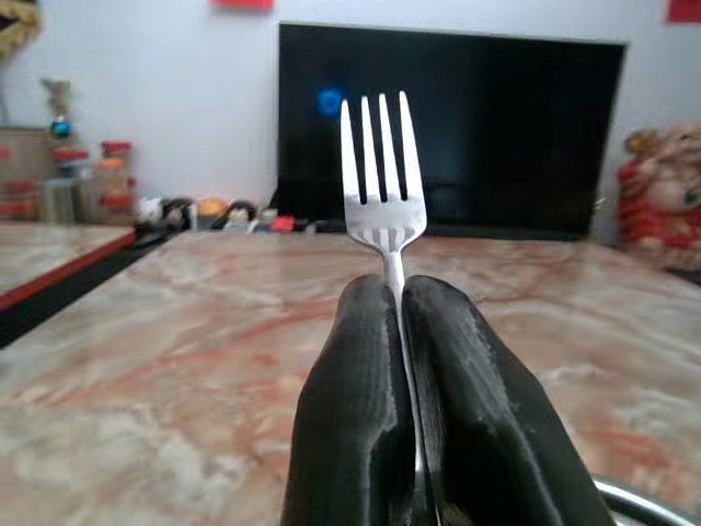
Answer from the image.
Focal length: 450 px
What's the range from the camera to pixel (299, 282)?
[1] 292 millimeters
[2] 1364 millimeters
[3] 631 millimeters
3
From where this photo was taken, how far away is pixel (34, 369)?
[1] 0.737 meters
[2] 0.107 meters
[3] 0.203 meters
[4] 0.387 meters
4
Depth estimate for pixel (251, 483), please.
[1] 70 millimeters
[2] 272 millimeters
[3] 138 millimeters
2
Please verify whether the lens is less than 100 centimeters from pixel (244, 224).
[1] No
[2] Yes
1
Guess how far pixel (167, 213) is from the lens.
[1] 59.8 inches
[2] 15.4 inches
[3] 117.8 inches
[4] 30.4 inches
1
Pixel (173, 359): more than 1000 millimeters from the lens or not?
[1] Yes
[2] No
2
